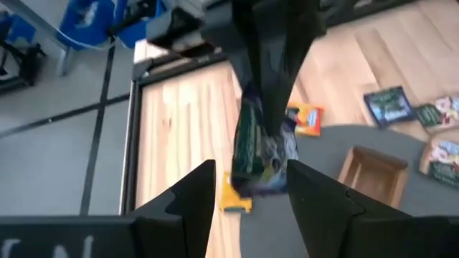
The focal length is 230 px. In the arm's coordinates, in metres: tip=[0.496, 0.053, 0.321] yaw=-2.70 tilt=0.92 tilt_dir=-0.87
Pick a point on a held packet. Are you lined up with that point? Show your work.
Held packet: at (262, 146)
Going straight down, the gripper lands at: (263, 185)
Gap right in the image ≈ 0.002 m
Gap up in the image ≈ 0.022 m
Image right, in the arm's axes = (cos(yaw), sin(yaw)) = (cos(-2.70), sin(-2.70)) = (-0.904, -0.427)
Image up, in the arm's axes = (-sin(yaw), cos(yaw)) = (0.427, -0.904)
Move = gap right × image right + gap up × image up = 0.002 × (-0.904, -0.427) + 0.022 × (0.427, -0.904) = (0.008, -0.021) m
Target = tip + move = (0.496, 0.053) + (0.008, -0.021) = (0.504, 0.032) m
Distance to move = √(0.008² + (-0.021)²) = 0.022 m
Lined up (within 0.02 m)? 0.022 ≥ 0.02, so no
